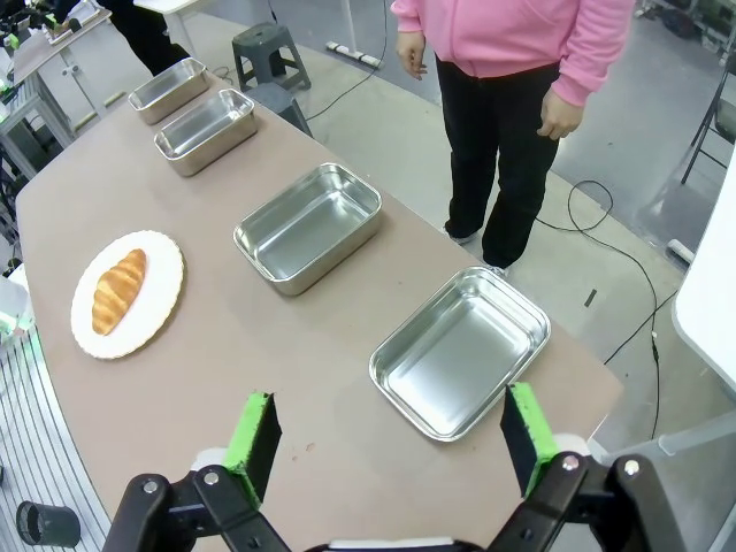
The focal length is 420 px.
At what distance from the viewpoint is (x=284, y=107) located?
1493 mm

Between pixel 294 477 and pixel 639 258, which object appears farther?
pixel 639 258

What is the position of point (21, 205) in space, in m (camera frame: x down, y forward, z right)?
(-0.197, 0.756, -0.865)

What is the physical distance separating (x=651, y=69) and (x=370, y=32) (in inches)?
79.64

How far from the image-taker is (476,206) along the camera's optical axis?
1.44 m

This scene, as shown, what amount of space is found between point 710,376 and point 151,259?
184.1 centimetres

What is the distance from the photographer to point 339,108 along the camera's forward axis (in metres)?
2.19

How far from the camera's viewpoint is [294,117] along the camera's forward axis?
1581mm

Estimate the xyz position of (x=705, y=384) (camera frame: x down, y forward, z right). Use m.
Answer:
(0.390, 1.194, 1.309)

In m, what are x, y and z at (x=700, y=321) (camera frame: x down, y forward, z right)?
(0.052, 0.451, 0.470)

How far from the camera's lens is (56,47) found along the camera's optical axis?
1184 mm

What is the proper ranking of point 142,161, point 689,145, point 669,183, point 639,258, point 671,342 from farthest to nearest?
point 689,145 → point 669,183 → point 639,258 → point 671,342 → point 142,161

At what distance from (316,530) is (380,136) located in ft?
6.32

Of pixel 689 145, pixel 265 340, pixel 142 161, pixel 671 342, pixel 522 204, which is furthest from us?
pixel 689 145

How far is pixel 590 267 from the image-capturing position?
150.1cm

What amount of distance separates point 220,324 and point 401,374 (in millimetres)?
250

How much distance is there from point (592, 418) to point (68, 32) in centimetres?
215.1

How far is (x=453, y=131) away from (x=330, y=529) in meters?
1.06

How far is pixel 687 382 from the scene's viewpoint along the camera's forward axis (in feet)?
3.98

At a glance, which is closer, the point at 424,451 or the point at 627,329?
the point at 424,451

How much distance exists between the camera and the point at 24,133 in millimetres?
1504

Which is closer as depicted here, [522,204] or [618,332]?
[522,204]

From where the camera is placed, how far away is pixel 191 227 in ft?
2.05
